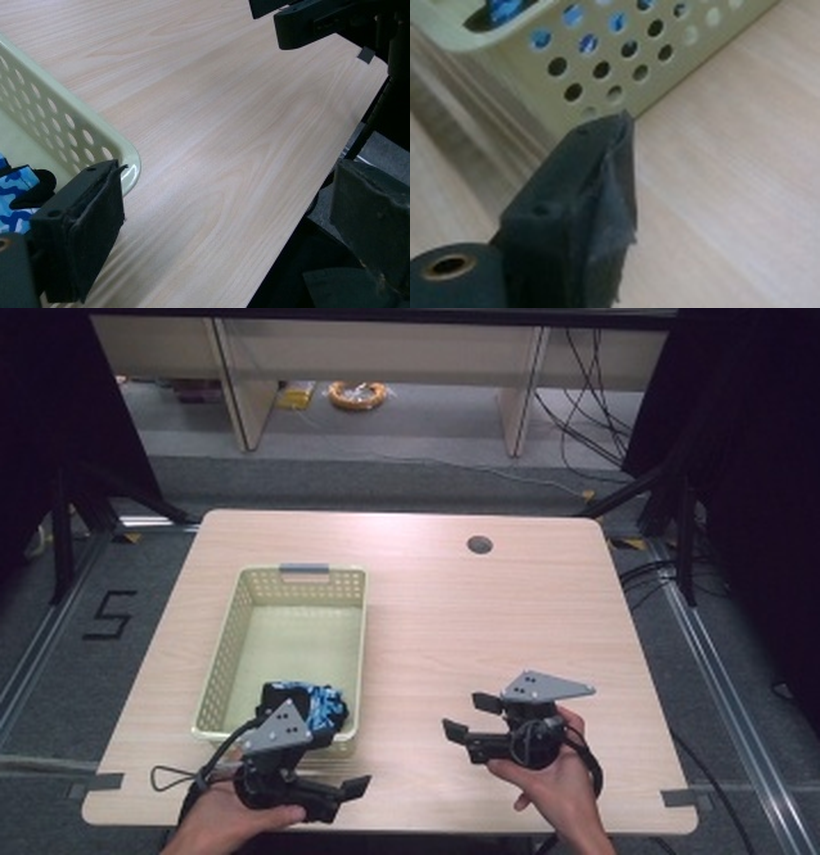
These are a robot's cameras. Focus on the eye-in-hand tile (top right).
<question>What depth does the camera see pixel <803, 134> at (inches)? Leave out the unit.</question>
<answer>9.1</answer>
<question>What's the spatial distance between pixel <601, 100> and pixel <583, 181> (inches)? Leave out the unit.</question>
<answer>6.8</answer>
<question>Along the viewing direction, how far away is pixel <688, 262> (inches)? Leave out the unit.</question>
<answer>8.6</answer>
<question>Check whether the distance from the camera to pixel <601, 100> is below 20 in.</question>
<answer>Yep.</answer>
